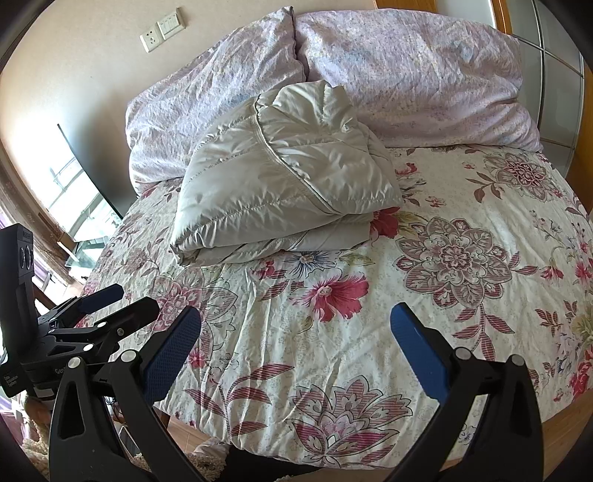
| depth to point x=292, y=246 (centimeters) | 26.9 |
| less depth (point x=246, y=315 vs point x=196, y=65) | point x=246, y=315 |
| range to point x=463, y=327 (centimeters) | 16.7 |
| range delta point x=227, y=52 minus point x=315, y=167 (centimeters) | 15.1 |
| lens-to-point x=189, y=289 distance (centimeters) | 30.0 |
